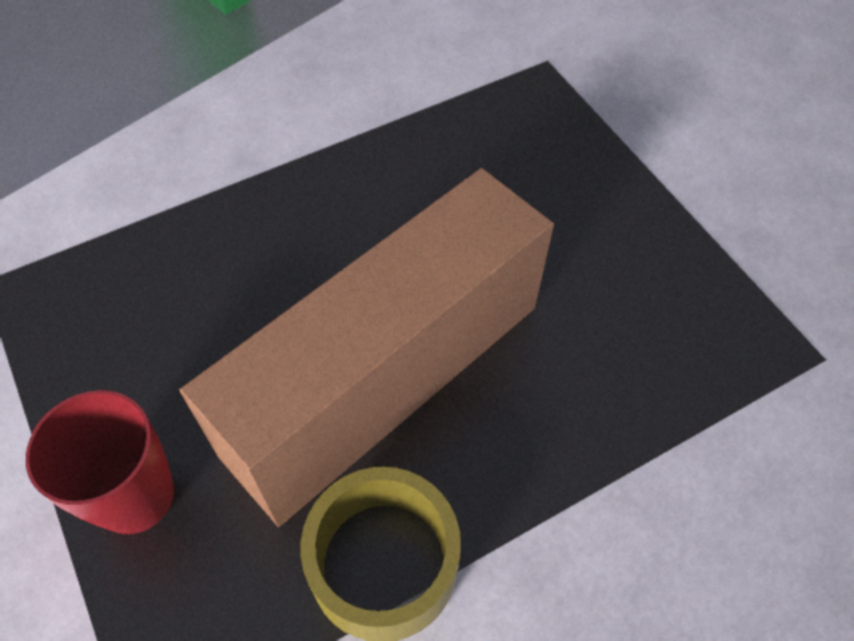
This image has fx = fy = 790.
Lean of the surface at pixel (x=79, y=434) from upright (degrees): 6
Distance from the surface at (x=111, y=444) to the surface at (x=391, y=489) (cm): 18.4
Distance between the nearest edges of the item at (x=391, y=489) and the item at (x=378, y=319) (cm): 1.8
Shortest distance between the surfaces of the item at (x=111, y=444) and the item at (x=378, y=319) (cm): 2.4
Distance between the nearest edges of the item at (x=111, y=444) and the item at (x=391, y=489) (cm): 9.2
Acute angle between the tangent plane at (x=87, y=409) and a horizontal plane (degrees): 87
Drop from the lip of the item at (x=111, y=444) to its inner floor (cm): 8.4
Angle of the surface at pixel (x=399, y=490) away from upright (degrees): 0
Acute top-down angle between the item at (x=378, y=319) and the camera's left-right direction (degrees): 43
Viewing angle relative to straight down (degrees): 32
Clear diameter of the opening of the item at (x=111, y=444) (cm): 6.5
